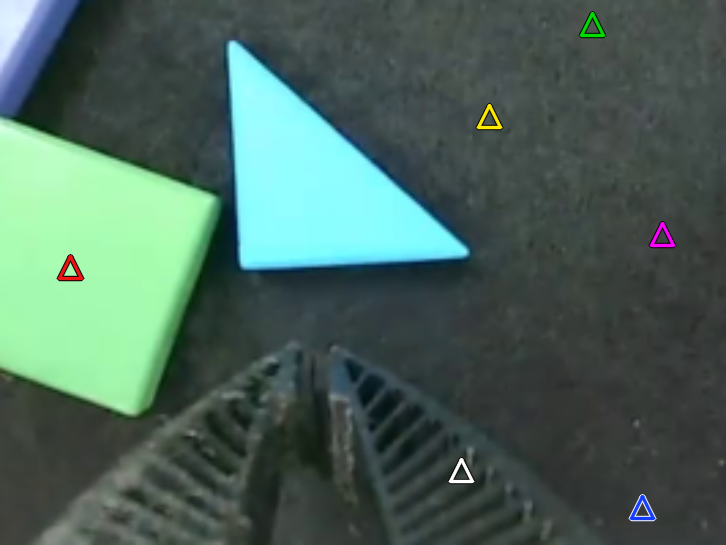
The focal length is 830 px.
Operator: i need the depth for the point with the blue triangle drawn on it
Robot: The point with the blue triangle drawn on it sits about 13.6 centimetres away.
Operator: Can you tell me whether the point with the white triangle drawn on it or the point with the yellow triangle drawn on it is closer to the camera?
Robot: It's the point with the white triangle drawn on it.
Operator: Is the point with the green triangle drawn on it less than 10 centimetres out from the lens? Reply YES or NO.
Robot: NO
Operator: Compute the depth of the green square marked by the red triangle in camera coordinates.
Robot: Close to 13.2 centimetres.
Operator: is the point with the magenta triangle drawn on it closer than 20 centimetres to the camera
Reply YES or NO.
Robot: YES
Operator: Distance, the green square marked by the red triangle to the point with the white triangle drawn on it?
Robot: Approximately 7.0 centimetres.
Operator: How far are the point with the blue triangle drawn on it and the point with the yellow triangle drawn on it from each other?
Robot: I get 6.8 centimetres.
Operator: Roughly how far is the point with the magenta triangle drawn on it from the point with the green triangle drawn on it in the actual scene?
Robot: Estimated: 3.6 centimetres.
